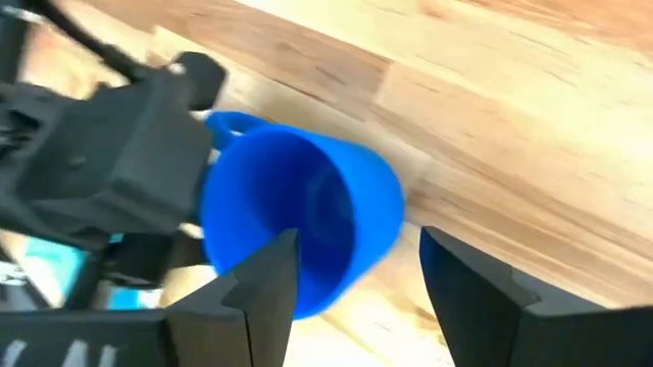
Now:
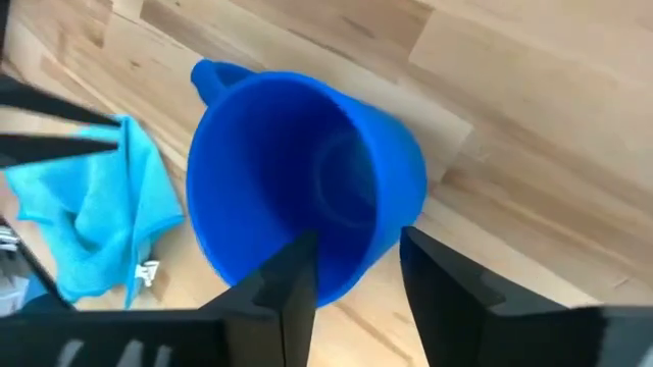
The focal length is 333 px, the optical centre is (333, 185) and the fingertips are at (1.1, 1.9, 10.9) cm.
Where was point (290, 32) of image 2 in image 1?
[277, 82]
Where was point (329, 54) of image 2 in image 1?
[309, 99]
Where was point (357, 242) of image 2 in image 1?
[341, 257]
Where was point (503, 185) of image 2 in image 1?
[457, 204]
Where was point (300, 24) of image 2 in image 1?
[285, 75]
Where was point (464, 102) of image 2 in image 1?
[422, 136]
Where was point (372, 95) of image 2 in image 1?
[346, 131]
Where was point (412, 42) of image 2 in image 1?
[376, 87]
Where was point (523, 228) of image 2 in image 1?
[474, 240]
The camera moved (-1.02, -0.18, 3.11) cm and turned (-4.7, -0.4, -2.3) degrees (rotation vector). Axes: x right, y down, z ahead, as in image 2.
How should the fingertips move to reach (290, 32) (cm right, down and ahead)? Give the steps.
In image 1: (277, 82)
Lens distortion: small
Without the rotation = (277, 82) rotated by (4.7, 0.4, 2.3) degrees = (283, 49)
Disparity in y = 49 - 32 = 17 px
Pixels from centre = 49 - 185 = -136 px
Depth = (focal length × move down - pixels from centre × move ahead) / disparity = (333 × (-0.18) - (-136) × 3.11) / 17 = (-59.94 - (-422.96)) / 17 = 363.02 / 17 = 21.4 cm
Right of the camera = (x - centre x) × depth / focal length = (290 - 333) × 21.4 / 333 = -2.8 cm
Down from the camera = (y - centre y) × depth / focal length = (32 - 185) × 21.4 / 333 = -9.8 cm
From the fingertips = (right, down, depth) - fingertips = (-2.8, -9.8, 21.4) - (1.1, 1.9, 10.9) = (-3.9, -11.7, 10.5) cm
Would the fingertips close on that exact spot? no
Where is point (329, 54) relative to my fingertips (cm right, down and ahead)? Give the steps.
In image 1: (309, 99)
Lens distortion: small
Without the rotation = (309, 99) rotated by (4.7, 0.4, 2.3) degrees = (315, 68)
Disparity in x = 315 - 329 = -14 px
Pixels from centre = 315 - 333 = -18 px
Depth = (focal length × move right - pixels from centre × move ahead) / disparity = (333 × (-1.02) - (-18) × 3.11) / (-14) = (-339.66 - (-55.98)) / (-14) = -283.68 / (-14) = 20.3 cm
Right of the camera = (x - centre x) × depth / focal length = (329 - 333) × 20.3 / 333 = -0.2 cm
Down from the camera = (y - centre y) × depth / focal length = (54 - 185) × 20.3 / 333 = -8.0 cm
From the fingertips = (right, down, depth) - fingertips = (-0.2, -8.0, 20.3) - (1.1, 1.9, 10.9) = (-1.3, -9.9, 9.4) cm
Would the fingertips close on that exact spot? no
